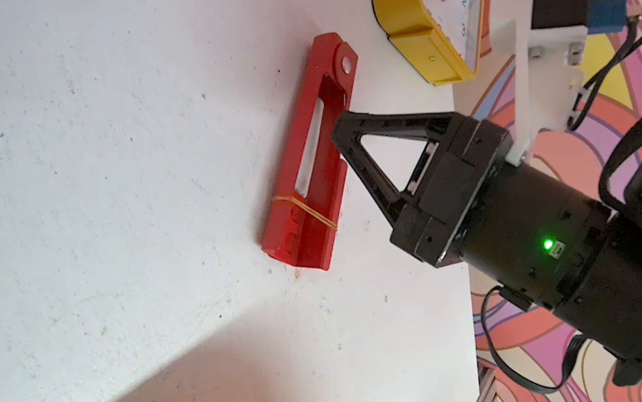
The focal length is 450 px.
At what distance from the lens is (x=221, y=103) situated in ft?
0.861

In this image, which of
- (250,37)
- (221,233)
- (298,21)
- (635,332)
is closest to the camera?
(635,332)

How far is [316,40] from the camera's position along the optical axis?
32.4cm

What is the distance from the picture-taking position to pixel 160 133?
0.762 feet

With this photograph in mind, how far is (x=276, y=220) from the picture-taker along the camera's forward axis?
0.281m

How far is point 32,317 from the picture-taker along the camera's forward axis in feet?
0.597

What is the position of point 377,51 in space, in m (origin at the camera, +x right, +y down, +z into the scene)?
(0.050, -0.114, 0.398)

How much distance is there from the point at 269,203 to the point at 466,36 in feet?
0.909

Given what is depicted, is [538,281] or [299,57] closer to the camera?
[538,281]

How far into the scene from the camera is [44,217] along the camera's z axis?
189mm

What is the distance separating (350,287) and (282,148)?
0.120 meters

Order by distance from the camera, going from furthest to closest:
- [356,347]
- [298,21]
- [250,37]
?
[356,347] → [298,21] → [250,37]

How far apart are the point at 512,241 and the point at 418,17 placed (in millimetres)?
230

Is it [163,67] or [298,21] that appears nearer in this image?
[163,67]

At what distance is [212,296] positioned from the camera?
25.0 cm

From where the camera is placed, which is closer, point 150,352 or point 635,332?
point 635,332

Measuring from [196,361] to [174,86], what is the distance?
13.2 centimetres

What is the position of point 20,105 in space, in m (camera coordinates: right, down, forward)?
(-0.111, -0.032, 0.187)

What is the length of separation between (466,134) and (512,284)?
7.4 cm

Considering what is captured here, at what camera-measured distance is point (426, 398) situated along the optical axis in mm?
468

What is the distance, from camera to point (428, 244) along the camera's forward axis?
0.724 feet

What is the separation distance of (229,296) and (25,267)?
102 millimetres

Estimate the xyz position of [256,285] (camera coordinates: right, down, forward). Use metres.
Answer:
(-0.038, 0.049, 0.275)
